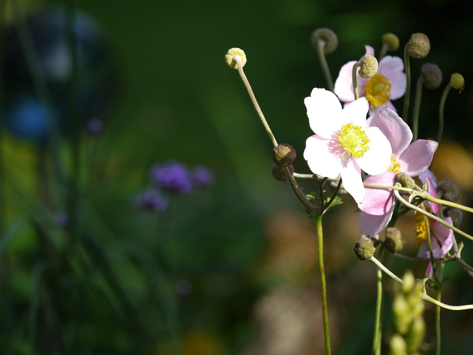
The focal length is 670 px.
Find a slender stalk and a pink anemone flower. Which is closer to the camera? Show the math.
Slender stalk: pixel (254, 101), depth ≈ 33.2 cm
Pink anemone flower: pixel (397, 164), depth ≈ 37.0 cm
Compare the depths: 33.2 < 37.0
Closer: slender stalk
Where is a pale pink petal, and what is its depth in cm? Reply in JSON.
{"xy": [323, 112], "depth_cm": 34.9}
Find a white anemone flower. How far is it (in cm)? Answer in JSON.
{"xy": [344, 142], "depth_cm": 34.6}
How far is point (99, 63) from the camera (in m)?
1.032
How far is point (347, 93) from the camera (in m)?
0.399
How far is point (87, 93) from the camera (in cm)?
101.4
